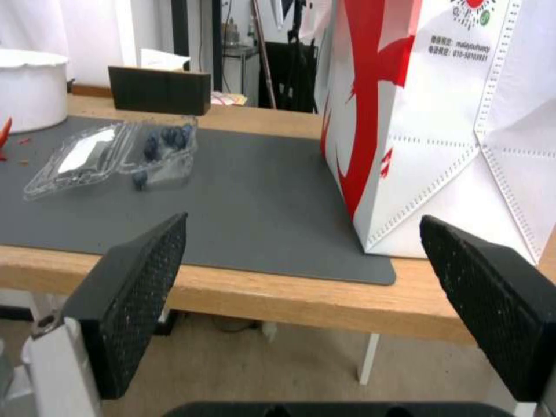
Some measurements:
Of the point at [75, 36] and the bag @ [440, 116], the one farther from the camera is the point at [75, 36].
The distance of the container @ [124, 152] from the point at [75, 36] is about 58 centimeters.
Comparing the point at [409, 286] with the container @ [124, 152], the object at greater depth is the container @ [124, 152].
The z-distance from the camera to the point at [240, 87] is 184 centimeters.
